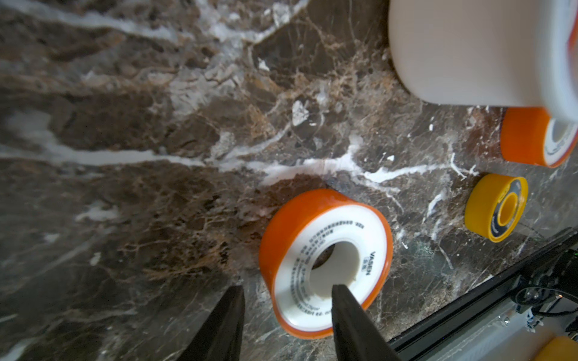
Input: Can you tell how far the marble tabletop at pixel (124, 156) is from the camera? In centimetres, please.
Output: ~7.8 centimetres
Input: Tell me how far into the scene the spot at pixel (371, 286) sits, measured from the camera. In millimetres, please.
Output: ~118 millimetres
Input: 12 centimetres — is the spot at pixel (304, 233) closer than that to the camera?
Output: Yes
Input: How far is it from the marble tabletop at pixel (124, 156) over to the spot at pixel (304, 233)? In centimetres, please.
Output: ~7.8 centimetres
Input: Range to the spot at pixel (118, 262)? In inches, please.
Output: ~3.4 inches
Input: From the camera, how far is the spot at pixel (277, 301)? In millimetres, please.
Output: ~93 millimetres
